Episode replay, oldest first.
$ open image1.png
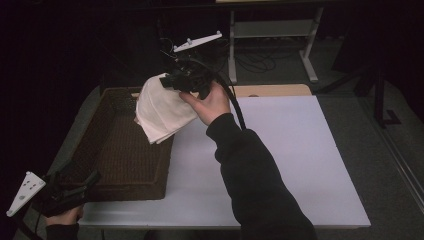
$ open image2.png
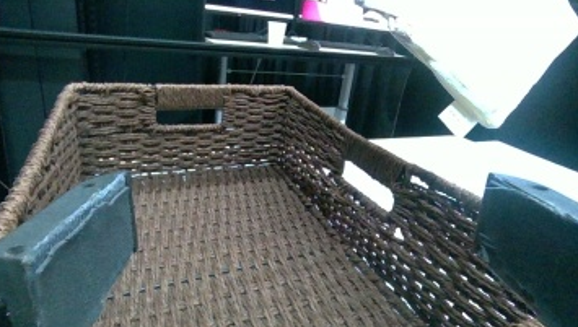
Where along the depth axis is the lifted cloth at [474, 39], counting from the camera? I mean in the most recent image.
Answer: around 221mm
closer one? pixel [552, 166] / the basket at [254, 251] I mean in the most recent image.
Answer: the basket at [254, 251]
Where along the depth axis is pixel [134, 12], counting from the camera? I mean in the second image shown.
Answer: around 1159mm
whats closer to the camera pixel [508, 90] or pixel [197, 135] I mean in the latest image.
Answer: pixel [508, 90]
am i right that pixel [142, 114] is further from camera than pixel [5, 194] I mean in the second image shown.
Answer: no
